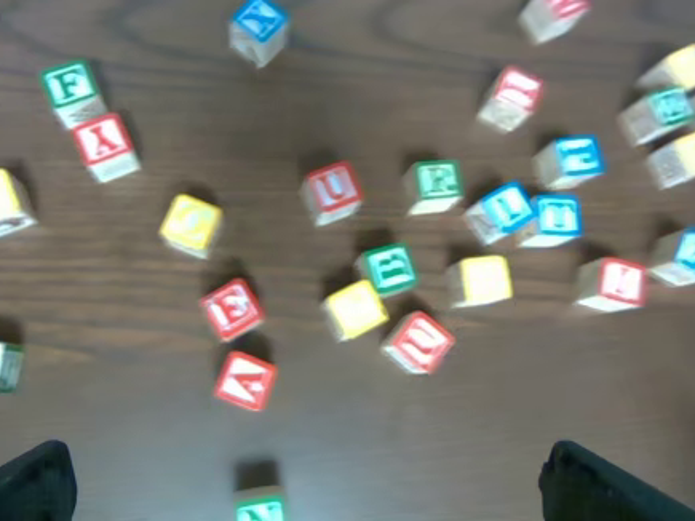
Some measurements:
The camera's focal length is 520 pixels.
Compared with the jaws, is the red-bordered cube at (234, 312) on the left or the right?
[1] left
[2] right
[1] left
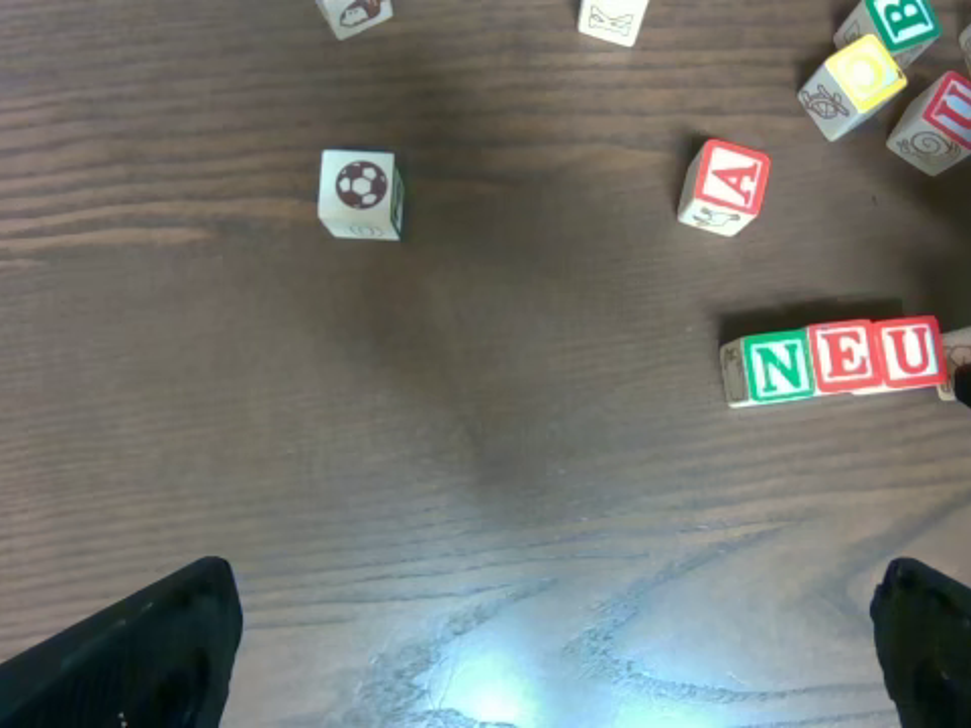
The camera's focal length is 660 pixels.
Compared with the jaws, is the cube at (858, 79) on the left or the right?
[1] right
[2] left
[1] right
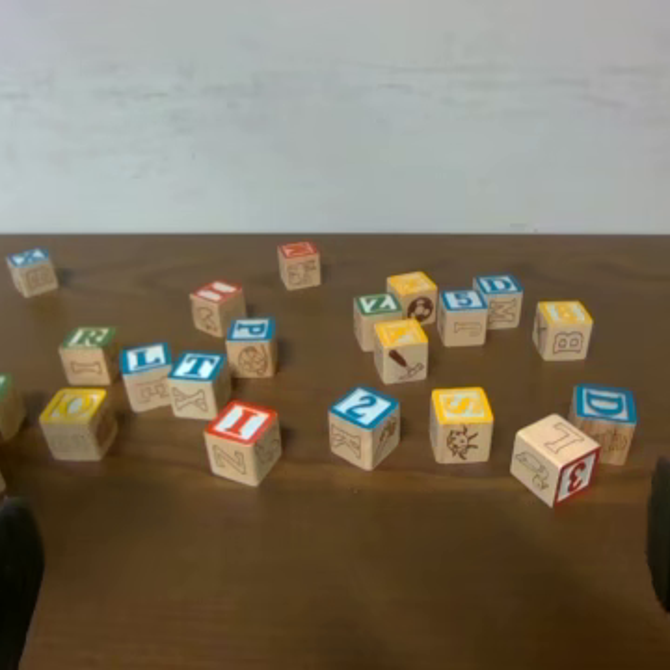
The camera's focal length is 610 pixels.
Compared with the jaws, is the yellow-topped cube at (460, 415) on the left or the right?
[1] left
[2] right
[2] right
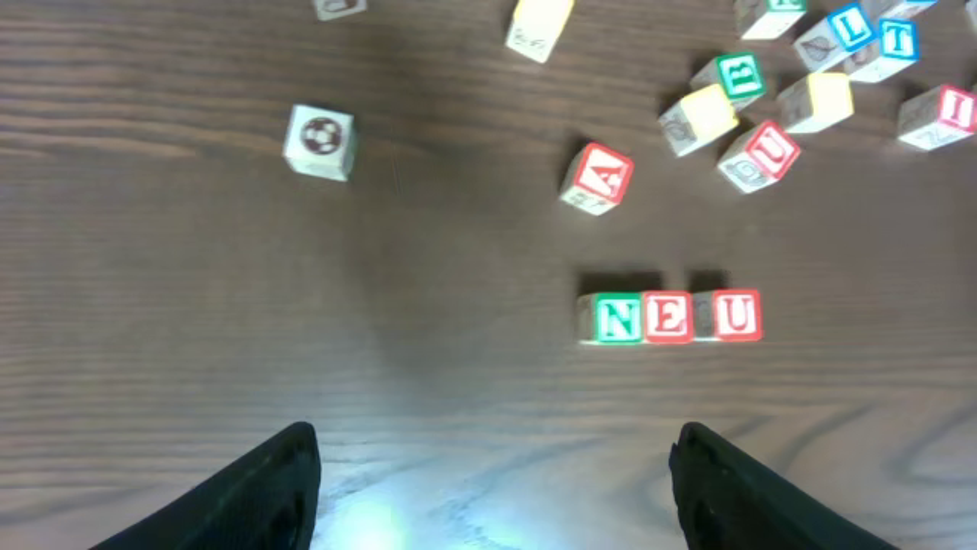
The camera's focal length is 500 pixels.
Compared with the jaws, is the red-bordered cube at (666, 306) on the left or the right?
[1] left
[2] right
[2] right
